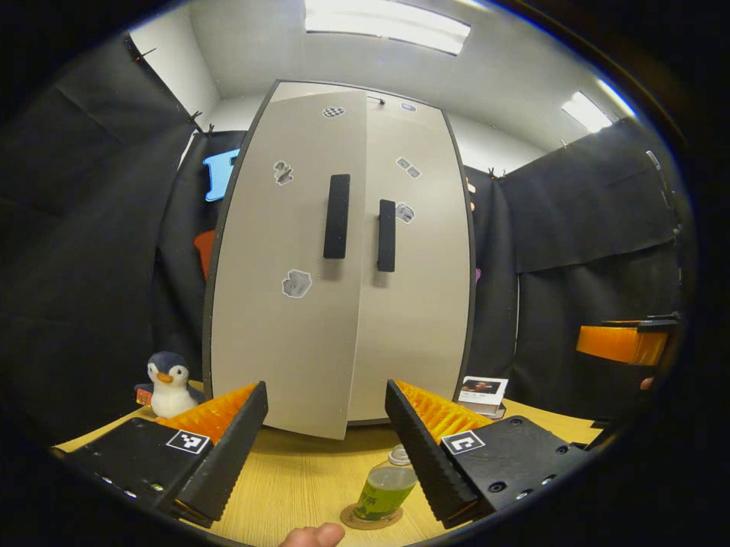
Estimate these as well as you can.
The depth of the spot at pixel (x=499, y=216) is 118 cm.
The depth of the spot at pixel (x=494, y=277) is 114 cm.
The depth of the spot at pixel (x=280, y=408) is 32 cm.
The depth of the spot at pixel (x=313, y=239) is 36 cm.
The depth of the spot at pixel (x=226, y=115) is 139 cm.
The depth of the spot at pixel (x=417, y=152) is 48 cm.
